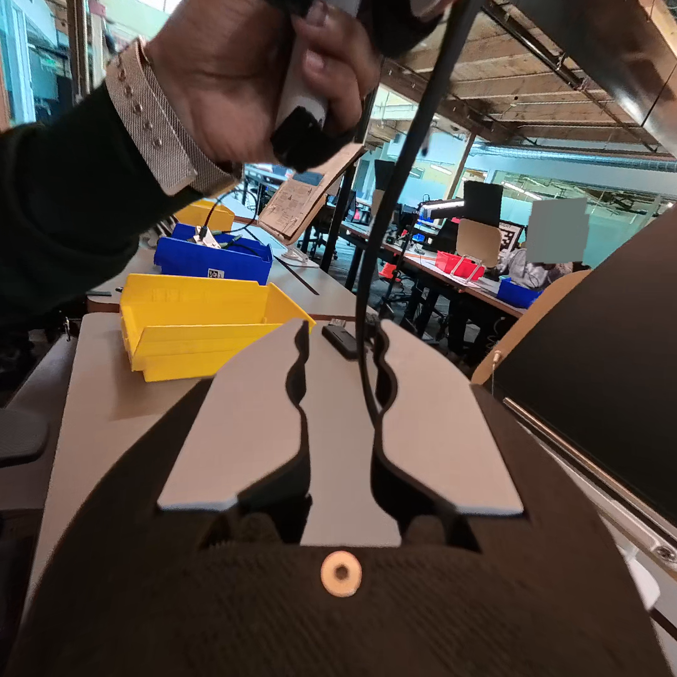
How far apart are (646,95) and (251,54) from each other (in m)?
4.847

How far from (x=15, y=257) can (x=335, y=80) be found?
0.687 feet

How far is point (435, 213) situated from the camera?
90.06 inches

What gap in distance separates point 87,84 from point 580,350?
650.7 cm

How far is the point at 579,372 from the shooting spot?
38.8 centimetres

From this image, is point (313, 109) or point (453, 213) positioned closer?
point (313, 109)

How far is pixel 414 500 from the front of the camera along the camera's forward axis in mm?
68

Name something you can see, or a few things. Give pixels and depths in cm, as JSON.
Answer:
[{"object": "stand", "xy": [635, 366], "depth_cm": 35.7}, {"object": "blue plastic bin", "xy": [216, 255], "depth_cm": 87.6}, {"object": "yellow plastic bin", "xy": [202, 327], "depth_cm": 50.1}]

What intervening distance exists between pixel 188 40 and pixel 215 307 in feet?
1.928

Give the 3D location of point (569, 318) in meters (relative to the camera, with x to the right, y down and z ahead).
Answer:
(0.294, -0.025, 0.422)

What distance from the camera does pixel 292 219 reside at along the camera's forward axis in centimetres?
127.9

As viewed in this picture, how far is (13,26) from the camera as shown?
4.523m

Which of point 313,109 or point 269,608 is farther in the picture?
point 313,109

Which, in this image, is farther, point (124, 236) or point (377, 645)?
point (124, 236)

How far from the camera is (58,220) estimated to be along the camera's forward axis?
19.9 cm

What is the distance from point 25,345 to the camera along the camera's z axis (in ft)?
3.940

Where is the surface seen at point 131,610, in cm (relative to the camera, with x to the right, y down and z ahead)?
(-2.8, 3.7, 4.6)

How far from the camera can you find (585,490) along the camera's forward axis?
1.103ft
